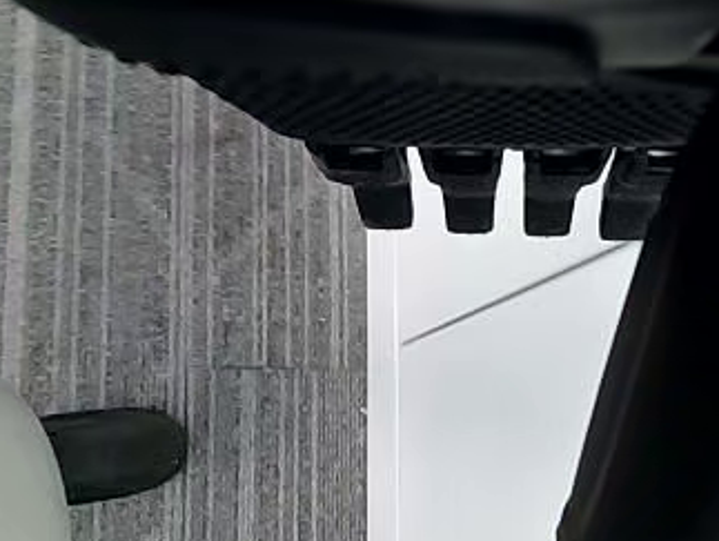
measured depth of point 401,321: 21.2 inches
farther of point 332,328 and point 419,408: Point 332,328
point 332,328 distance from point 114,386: 7.1 inches
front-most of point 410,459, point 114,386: Point 410,459
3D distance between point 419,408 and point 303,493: 6.8 inches
